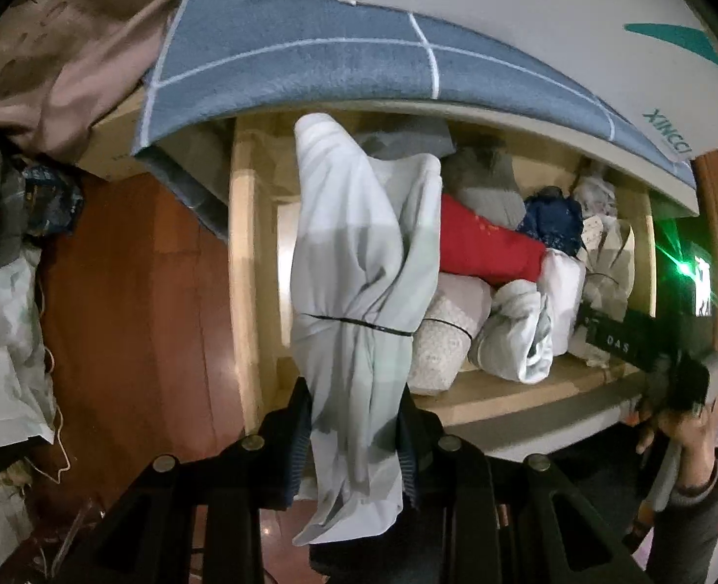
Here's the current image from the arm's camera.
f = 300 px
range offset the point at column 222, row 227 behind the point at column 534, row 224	7.9 centimeters
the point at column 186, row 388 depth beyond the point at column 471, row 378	30.7 centimeters
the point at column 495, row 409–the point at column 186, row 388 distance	59.7 centimeters
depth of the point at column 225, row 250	54.5 centimeters
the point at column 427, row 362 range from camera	20.4 centimeters
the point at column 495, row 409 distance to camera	18.8 centimeters
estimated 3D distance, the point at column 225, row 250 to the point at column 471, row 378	49.7 centimeters
